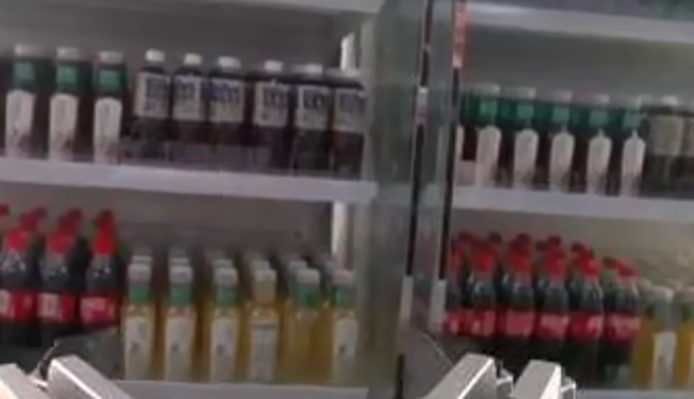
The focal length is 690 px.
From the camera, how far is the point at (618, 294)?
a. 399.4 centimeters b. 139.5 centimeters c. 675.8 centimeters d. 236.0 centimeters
b
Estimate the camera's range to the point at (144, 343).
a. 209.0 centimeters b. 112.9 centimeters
b
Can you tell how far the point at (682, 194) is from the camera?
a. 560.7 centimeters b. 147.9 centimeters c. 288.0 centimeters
b
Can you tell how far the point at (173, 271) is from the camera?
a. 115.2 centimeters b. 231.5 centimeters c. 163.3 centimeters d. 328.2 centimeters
a
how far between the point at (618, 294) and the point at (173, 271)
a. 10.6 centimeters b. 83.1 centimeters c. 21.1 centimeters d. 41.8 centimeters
b
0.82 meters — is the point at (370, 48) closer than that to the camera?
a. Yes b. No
b
